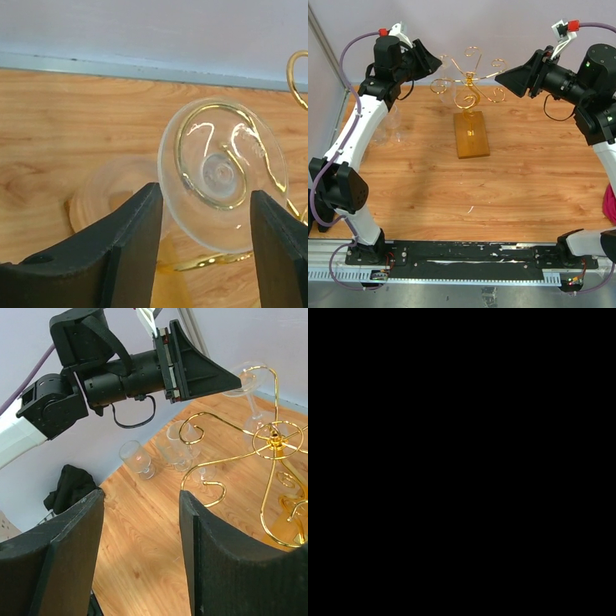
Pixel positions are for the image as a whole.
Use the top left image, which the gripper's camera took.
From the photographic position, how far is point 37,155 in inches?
18.64

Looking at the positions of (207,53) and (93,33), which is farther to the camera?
(207,53)

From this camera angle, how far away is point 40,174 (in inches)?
18.43

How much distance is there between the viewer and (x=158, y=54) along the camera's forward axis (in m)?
0.59

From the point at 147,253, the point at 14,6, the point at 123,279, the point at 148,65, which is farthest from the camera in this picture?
the point at 148,65

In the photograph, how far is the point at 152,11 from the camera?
47.7 centimetres

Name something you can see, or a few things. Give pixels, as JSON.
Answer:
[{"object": "clear stemmed glass", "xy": [223, 173]}]

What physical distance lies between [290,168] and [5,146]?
494mm

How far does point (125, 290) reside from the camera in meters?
0.09

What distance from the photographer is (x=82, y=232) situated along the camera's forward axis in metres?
0.10

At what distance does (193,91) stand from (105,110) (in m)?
0.17

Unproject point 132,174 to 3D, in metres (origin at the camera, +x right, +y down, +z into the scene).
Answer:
(-0.027, 0.028, 0.501)

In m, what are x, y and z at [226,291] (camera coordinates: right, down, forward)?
(0.109, 0.206, 0.533)

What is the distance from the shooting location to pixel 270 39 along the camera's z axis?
1.952 ft

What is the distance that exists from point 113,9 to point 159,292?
363mm

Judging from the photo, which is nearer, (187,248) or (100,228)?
(100,228)

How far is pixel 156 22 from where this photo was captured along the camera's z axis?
50.3 cm

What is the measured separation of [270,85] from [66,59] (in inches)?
16.37
